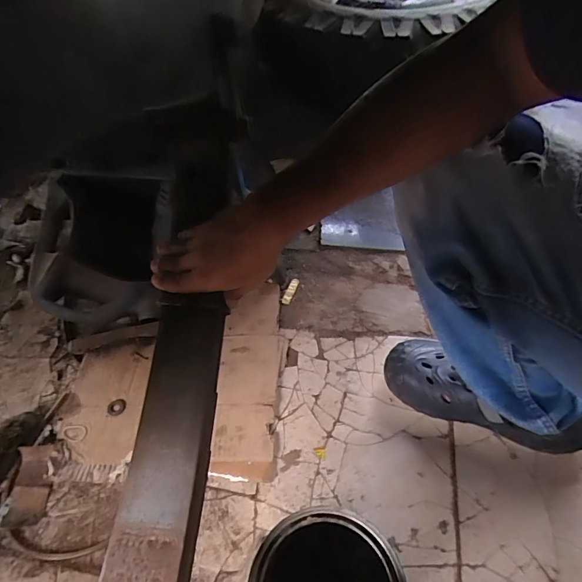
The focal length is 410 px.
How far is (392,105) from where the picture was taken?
1.077 feet

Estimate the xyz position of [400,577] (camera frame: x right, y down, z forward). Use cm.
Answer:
(10.4, 27.0, 39.1)

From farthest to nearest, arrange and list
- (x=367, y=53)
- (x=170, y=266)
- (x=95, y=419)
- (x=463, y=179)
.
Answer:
(x=367, y=53)
(x=95, y=419)
(x=170, y=266)
(x=463, y=179)

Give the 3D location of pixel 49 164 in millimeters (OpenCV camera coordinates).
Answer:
(-416, -218, 714)

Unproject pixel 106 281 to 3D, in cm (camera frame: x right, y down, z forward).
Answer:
(-33.0, -1.7, 74.2)

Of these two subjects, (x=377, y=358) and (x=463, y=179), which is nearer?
(x=463, y=179)

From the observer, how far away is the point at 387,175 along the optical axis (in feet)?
1.116

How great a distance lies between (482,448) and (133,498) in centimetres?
48.1

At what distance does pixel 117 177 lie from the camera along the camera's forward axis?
31.49 inches

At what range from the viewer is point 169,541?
1.117ft

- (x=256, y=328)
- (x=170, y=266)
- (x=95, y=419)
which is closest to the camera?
(x=170, y=266)

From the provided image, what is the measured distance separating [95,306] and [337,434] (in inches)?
19.56

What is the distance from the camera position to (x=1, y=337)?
75.1 centimetres

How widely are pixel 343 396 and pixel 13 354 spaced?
0.580m

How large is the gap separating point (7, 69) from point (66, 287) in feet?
1.171

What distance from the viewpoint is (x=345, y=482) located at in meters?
0.588

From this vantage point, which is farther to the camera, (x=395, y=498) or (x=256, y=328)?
(x=256, y=328)

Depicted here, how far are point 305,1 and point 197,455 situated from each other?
3.447ft

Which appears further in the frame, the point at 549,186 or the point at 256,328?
the point at 256,328

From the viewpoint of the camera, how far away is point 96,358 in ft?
2.360

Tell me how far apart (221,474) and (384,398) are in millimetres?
273

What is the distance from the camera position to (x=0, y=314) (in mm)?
778

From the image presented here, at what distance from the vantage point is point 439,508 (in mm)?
557
